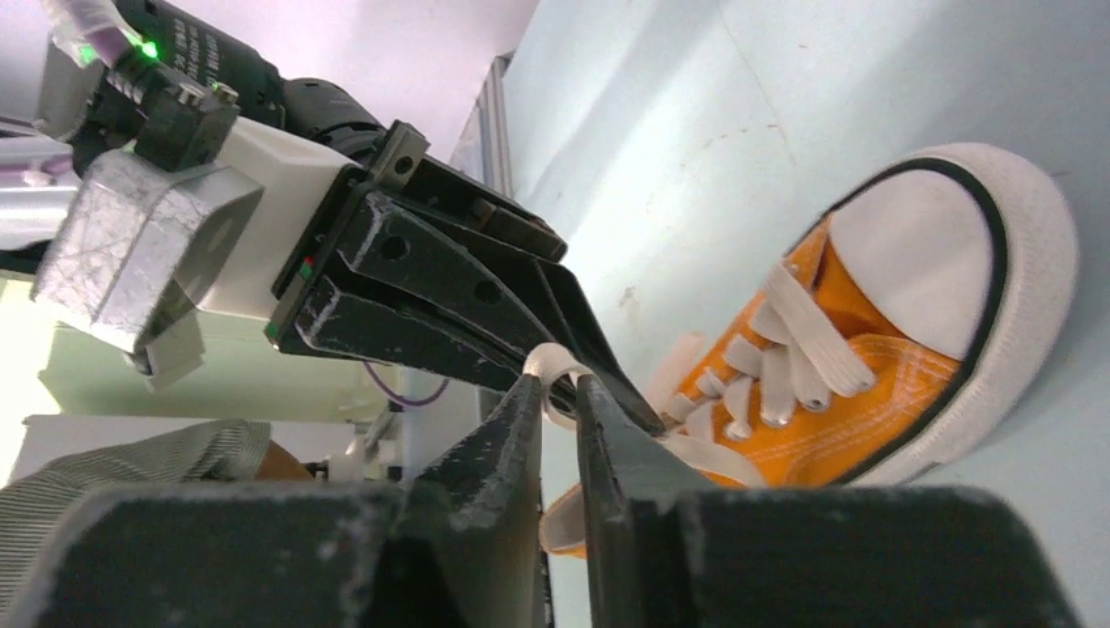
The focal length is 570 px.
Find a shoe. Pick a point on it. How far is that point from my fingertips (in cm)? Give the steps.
Where the fingertips would meet: pixel (556, 382), depth: about 14.9 cm
Shoe: pixel (872, 363), depth: about 17.3 cm
Ahead = object depth - fingertip depth = 17.3 - 14.9 = 2.4 cm
Right of the fingertips: about 9.7 cm
Down from the fingertips: about -0.3 cm
Distance = sqrt(ahead^2 + right^2 + down^2) = sqrt(2.4^2 + 9.7^2 + (-0.3)^2) = 10.0 cm
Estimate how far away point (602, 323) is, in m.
0.408
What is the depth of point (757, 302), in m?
0.218
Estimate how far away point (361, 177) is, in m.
0.170
